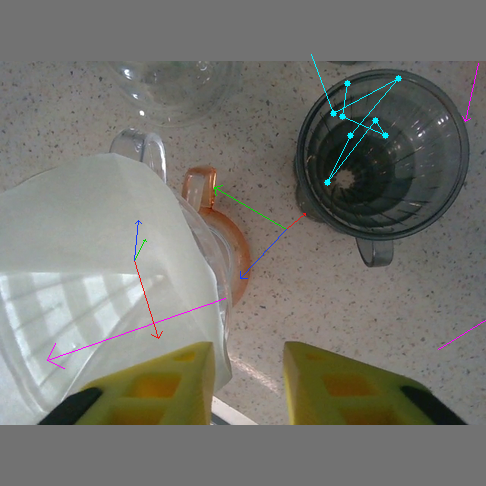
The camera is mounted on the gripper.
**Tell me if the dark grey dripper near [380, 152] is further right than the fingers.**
yep

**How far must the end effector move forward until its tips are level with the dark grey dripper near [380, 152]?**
17.2 centimeters

